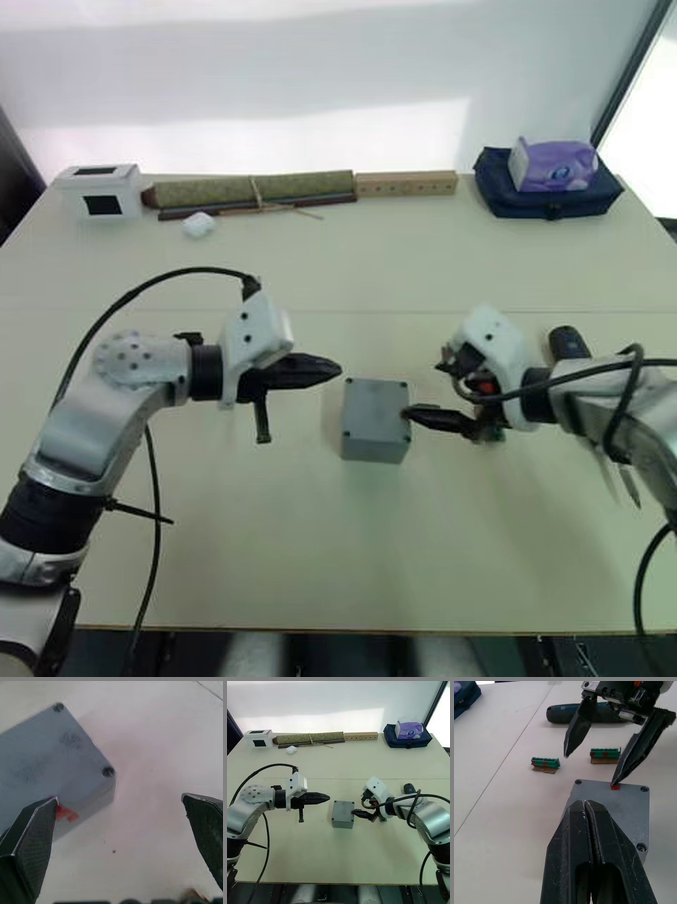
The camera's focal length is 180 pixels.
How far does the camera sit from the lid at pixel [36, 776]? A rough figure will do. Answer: 0.11m
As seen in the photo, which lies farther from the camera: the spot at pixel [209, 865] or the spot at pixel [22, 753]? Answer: the spot at pixel [22, 753]
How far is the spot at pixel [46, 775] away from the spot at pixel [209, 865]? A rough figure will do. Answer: 0.10m
